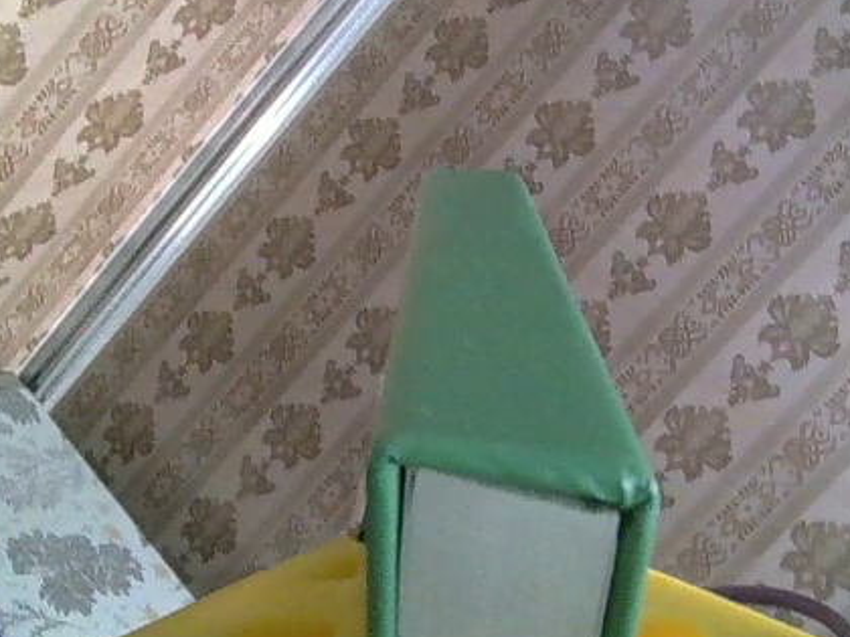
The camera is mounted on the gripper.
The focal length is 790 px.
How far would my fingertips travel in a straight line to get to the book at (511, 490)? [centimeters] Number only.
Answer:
4.6
